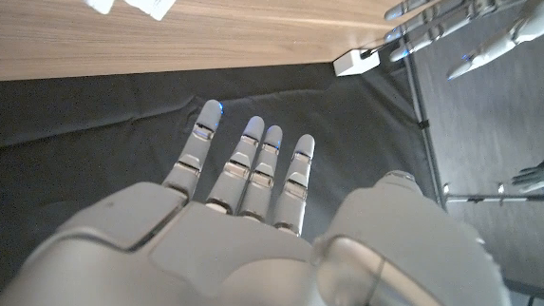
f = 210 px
1. Estimate the distance between the camera and the spot at (268,46).
Its depth is about 45 centimeters.
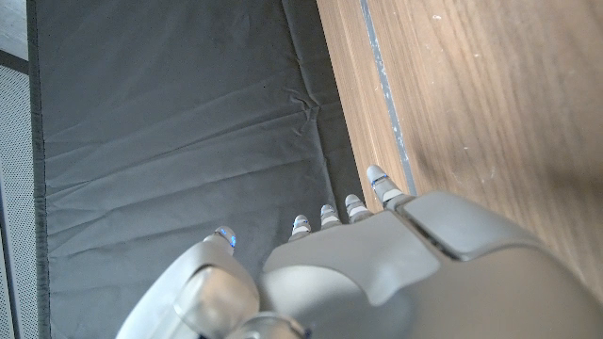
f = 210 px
2. Estimate the distance between the camera and the spot at (269,58).
Its depth is about 53 centimeters.
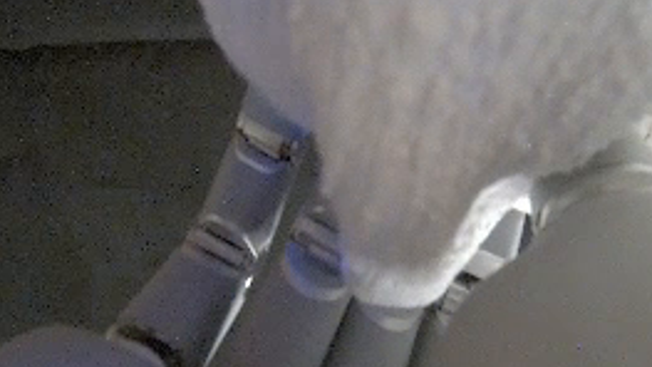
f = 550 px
3. Estimate the distance between the camera and the spot at (97,147).
Its depth is about 44 centimeters.
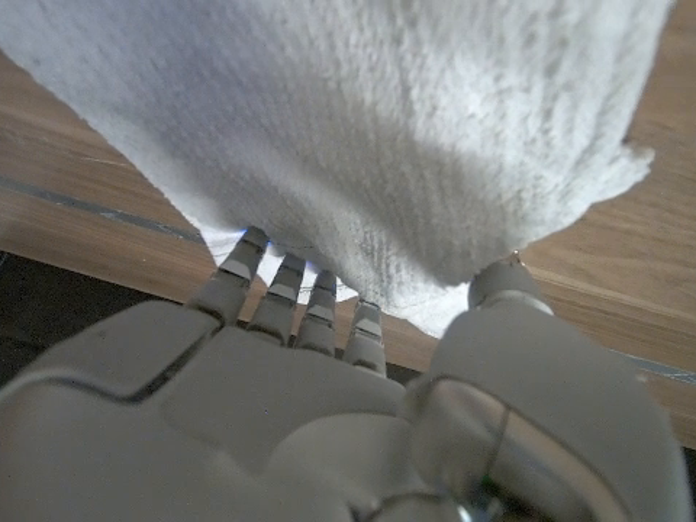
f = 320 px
4. Estimate the distance between the camera and the spot at (76,174).
Its depth is about 20 centimeters.
